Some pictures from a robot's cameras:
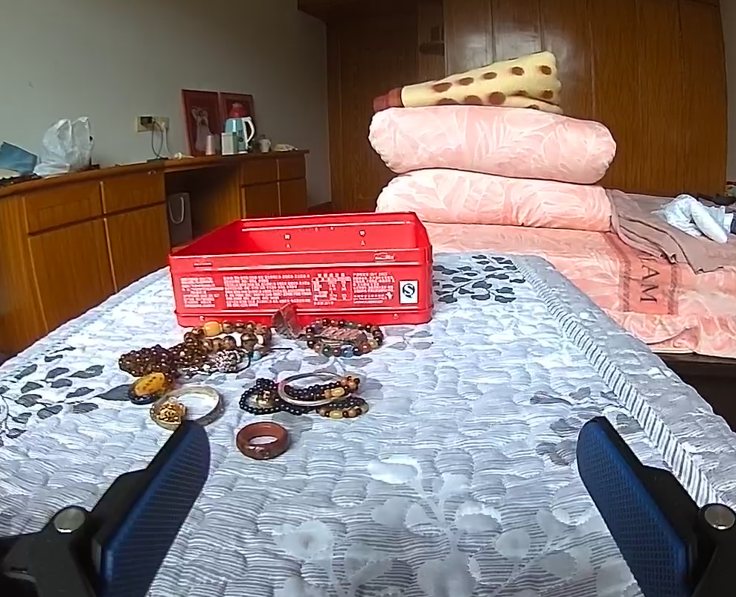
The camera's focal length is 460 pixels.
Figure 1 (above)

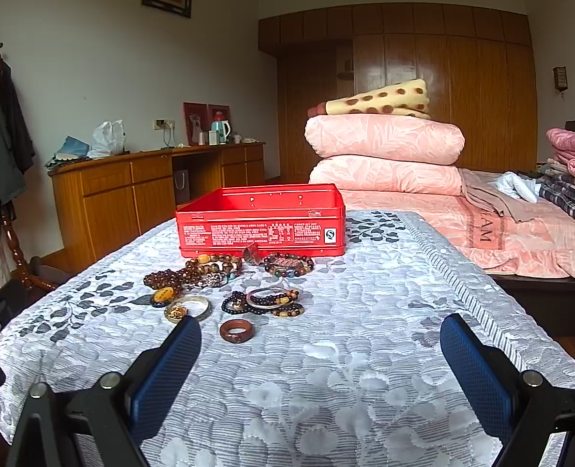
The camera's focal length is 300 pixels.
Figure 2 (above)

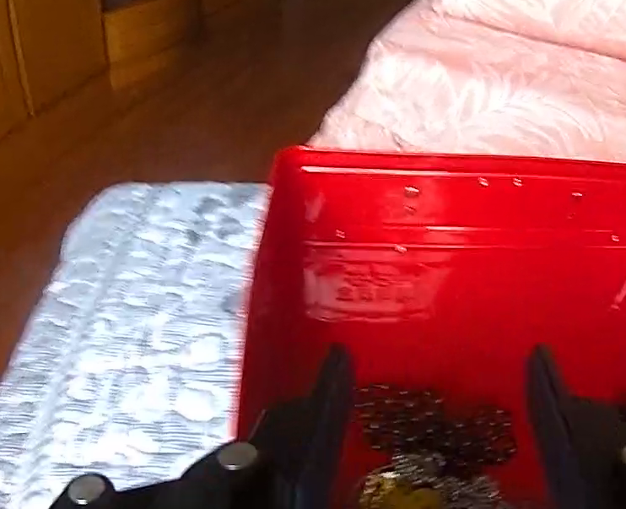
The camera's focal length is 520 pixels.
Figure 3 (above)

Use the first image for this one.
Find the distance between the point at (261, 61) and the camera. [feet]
10.5
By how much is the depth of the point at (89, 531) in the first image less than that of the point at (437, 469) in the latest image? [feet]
0.4
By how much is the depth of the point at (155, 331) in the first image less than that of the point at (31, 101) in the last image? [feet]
3.1
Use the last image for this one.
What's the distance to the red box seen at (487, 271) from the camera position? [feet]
1.0
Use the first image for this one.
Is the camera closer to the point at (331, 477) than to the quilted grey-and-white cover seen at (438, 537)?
No
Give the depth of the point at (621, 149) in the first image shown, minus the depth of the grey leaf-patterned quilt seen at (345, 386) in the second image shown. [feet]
9.2
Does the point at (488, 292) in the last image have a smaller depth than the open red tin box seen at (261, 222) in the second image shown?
Yes
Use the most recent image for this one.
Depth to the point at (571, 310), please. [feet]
0.9
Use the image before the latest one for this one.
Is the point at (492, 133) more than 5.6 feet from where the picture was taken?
Yes
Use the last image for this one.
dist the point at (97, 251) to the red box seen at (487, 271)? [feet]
0.8
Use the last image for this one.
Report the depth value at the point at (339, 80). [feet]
5.7
